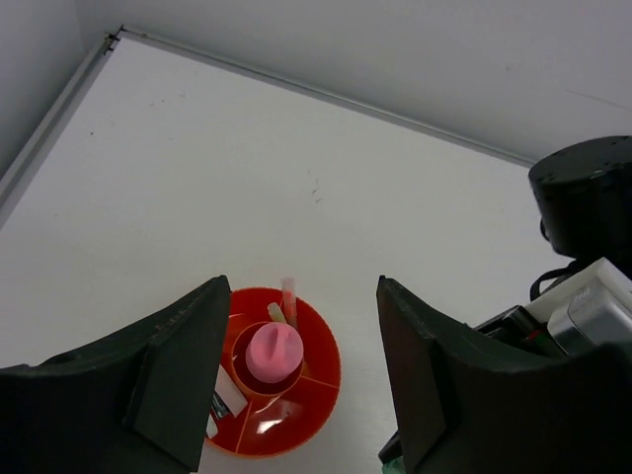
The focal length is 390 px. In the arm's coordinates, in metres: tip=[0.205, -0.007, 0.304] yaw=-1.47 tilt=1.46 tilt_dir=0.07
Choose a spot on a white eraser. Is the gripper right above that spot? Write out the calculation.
White eraser: pixel (232, 398)
Where the gripper would land: (232, 393)
Error right in the picture: about 0.001 m
Error up in the picture: about -0.003 m
Picture right, in the arm's axes = (cos(yaw), sin(yaw)) = (cos(-1.47), sin(-1.47)) = (0.101, -0.995)
Picture up, in the arm's axes = (-sin(yaw), cos(yaw)) = (0.995, 0.101)
Move = error right * picture right + error up * picture up = 0.001 * (0.101, -0.995) + (-0.003) * (0.995, 0.101) = (-0.003, -0.001) m
Goal = tip + move = (0.205, -0.007) + (-0.003, -0.001) = (0.202, -0.008) m
Distance to move = sqrt((-0.003)^2 + (-0.001)^2) = 0.003 m
Lined up (within 0.02 m)? 0.003 < 0.02, so yes
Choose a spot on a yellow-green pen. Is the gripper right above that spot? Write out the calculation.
Yellow-green pen: pixel (277, 312)
Where the gripper would land: (232, 393)
Error right in the picture: about 0.032 m
Error up in the picture: about 0.070 m
Picture right, in the arm's axes = (cos(yaw), sin(yaw)) = (cos(-1.47), sin(-1.47)) = (0.101, -0.995)
Picture up, in the arm's axes = (-sin(yaw), cos(yaw)) = (0.995, 0.101)
Move = error right * picture right + error up * picture up = 0.032 * (0.101, -0.995) + 0.070 * (0.995, 0.101) = (0.073, -0.025) m
Goal = tip + move = (0.205, -0.007) + (0.073, -0.025) = (0.278, -0.032) m
Distance to move = sqrt(0.073^2 + (-0.025)^2) = 0.077 m
Lined up (within 0.02 m)? 0.077 >= 0.02, so no
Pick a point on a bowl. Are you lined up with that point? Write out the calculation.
Bowl: pixel (297, 420)
Where the gripper would land: (232, 393)
Error right in the picture: about 0.068 m
Error up in the picture: about -0.010 m
Picture right, in the arm's axes = (cos(yaw), sin(yaw)) = (cos(-1.47), sin(-1.47)) = (0.101, -0.995)
Picture up, in the arm's axes = (-sin(yaw), cos(yaw)) = (0.995, 0.101)
Move = error right * picture right + error up * picture up = 0.068 * (0.101, -0.995) + (-0.010) * (0.995, 0.101) = (-0.003, -0.069) m
Goal = tip + move = (0.205, -0.007) + (-0.003, -0.069) = (0.202, -0.076) m
Distance to move = sqrt((-0.003)^2 + (-0.069)^2) = 0.069 m
Lined up (within 0.02 m)? 0.069 >= 0.02, so no
